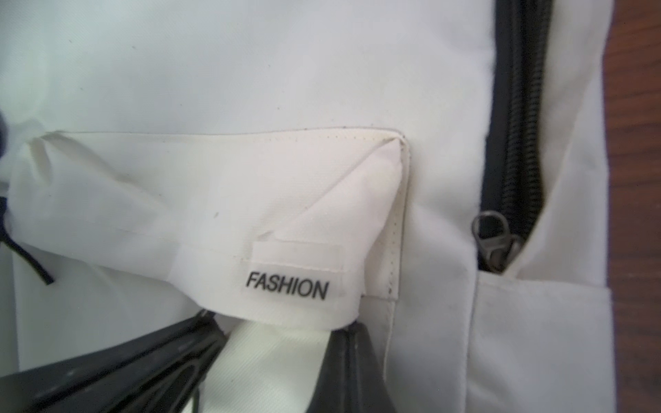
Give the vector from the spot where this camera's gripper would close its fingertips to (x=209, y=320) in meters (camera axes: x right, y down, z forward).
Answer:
(-0.056, 0.000, 0.011)

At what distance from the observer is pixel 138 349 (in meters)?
0.082

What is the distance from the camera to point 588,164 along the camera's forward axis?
72 mm

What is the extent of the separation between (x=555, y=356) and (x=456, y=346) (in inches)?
1.14

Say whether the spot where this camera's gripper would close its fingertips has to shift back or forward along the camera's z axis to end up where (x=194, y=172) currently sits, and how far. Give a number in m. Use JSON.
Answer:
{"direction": "forward", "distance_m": 0.029}

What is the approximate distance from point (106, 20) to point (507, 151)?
0.260 meters

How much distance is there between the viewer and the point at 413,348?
3.90 inches

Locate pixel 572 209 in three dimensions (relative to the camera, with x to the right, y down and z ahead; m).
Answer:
(0.076, 0.002, 0.073)

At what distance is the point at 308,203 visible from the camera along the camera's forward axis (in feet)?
0.336

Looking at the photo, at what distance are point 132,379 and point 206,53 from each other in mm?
148

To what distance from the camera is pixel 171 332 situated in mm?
92

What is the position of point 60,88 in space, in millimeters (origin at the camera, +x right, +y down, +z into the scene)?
(-193, -76, 164)

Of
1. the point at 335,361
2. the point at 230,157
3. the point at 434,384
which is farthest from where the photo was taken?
the point at 230,157

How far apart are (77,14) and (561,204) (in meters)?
0.311

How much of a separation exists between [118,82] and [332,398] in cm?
20.9

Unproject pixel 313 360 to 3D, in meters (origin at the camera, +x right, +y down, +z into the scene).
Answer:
(-0.008, 0.068, 0.108)

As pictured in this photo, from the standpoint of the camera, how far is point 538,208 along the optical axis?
80 mm

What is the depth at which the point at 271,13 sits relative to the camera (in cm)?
12.5

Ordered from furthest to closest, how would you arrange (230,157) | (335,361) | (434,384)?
1. (230,157)
2. (434,384)
3. (335,361)

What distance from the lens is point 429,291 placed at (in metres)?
0.097

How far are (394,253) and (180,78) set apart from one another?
0.504 feet

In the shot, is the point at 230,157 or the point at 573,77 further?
the point at 230,157

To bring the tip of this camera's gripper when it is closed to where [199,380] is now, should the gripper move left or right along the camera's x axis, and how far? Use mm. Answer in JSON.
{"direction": "left", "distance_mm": 59}

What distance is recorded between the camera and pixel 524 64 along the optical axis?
87mm

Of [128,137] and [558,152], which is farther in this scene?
[128,137]

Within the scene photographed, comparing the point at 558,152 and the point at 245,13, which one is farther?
the point at 245,13

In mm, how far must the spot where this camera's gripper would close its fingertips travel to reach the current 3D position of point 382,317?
24
